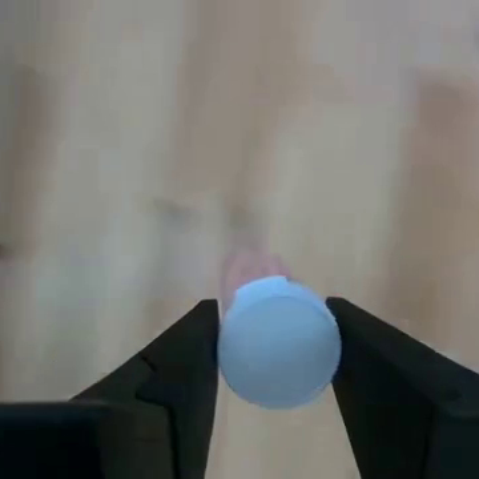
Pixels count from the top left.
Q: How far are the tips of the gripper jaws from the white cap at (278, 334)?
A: About 21 millimeters from the white cap at (278, 334).
